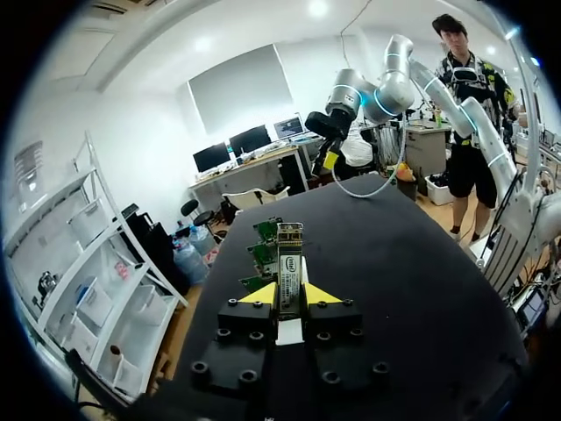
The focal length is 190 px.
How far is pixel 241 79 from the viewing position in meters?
2.386

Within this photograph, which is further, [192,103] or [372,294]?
[192,103]

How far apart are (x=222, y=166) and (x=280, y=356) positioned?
3006 mm

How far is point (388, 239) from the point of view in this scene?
41.7 cm

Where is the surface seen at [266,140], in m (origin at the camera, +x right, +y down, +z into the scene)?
(-0.370, -1.167, 2.747)

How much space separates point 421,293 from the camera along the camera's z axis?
25.9cm

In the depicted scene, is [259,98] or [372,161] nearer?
[372,161]

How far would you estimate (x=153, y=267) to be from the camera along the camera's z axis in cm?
118.3

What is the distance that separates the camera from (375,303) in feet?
0.942

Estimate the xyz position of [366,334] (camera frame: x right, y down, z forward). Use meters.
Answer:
(0.130, 0.201, 0.241)

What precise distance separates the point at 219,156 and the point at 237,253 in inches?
103.36

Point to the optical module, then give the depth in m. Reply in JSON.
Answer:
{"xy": [289, 264], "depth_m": 0.113}

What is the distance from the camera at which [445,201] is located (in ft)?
4.645

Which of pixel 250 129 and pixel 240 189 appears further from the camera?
pixel 240 189

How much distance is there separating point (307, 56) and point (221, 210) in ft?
9.826

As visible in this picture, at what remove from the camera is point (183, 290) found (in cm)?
152.6

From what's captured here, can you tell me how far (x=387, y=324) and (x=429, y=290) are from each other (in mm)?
108

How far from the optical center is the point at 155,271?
119.0 centimetres
